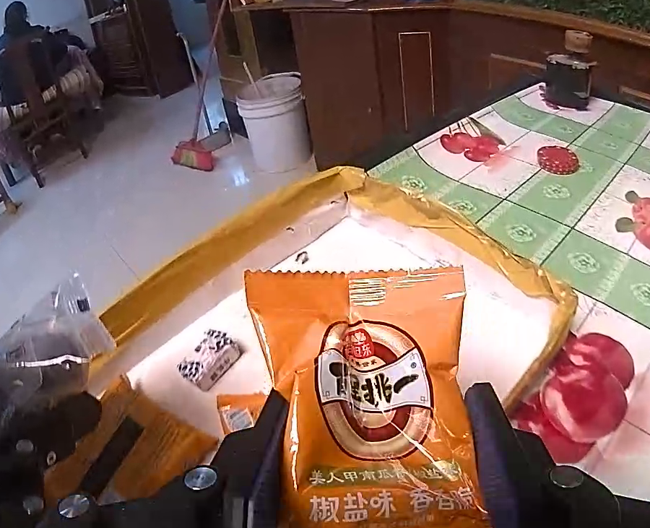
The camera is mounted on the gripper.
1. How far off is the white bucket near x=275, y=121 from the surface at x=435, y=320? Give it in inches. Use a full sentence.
A straight line from the surface at x=435, y=320 to the white bucket near x=275, y=121 would be 70.3 inches long.
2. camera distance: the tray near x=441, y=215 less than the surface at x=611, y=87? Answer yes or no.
yes
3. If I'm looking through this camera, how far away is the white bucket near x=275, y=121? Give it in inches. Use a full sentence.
The distance between the lens and the white bucket near x=275, y=121 is 70.1 inches.
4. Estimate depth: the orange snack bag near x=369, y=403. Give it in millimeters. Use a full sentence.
Looking through the camera, the orange snack bag near x=369, y=403 is about 101 millimeters away.
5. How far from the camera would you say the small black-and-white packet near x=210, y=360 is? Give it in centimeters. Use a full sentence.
The small black-and-white packet near x=210, y=360 is at a depth of 23.5 centimeters.
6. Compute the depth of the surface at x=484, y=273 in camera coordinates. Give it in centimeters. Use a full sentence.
The estimated depth of the surface at x=484, y=273 from the camera is 24.3 centimeters.
